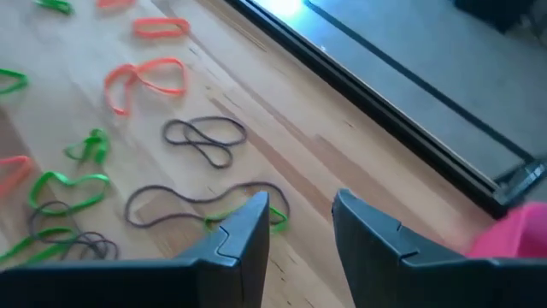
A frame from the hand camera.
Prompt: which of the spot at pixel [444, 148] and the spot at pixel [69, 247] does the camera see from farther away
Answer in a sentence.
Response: The spot at pixel [444, 148] sits farther back.

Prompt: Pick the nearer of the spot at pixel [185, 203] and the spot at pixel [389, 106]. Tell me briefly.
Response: Going with the spot at pixel [185, 203].

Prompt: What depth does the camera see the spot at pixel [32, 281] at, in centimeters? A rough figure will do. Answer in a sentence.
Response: It's about 3 cm away.

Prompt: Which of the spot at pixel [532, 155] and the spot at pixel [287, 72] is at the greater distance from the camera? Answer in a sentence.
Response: The farther one is the spot at pixel [532, 155].

